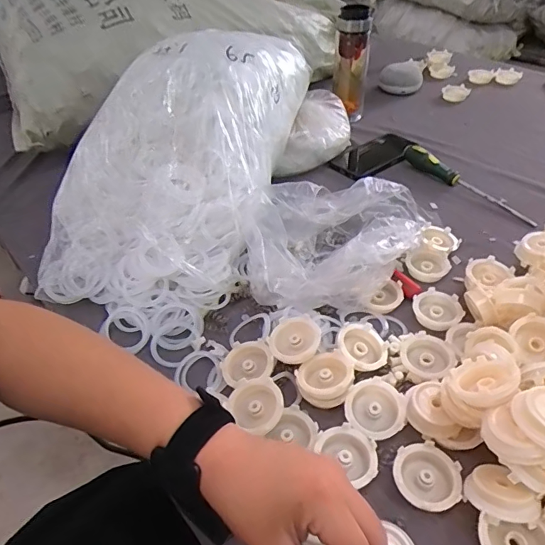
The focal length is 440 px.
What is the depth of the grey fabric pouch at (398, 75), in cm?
101.5
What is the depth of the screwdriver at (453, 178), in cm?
70.0
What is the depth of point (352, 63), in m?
0.84
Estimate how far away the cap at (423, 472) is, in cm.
37.4
